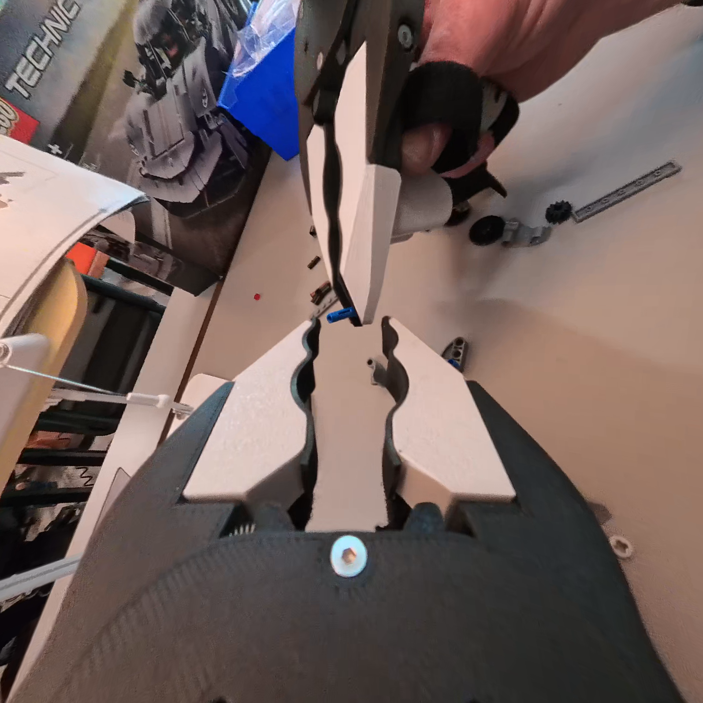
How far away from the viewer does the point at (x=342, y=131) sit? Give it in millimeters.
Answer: 124
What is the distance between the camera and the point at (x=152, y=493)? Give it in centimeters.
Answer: 6.2
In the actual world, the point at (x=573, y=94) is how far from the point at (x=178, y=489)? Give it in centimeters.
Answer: 32.0
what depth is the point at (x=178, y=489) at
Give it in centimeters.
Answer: 6.3
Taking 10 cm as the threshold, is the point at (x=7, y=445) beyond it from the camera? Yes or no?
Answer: yes
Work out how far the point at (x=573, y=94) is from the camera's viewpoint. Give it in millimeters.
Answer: 207
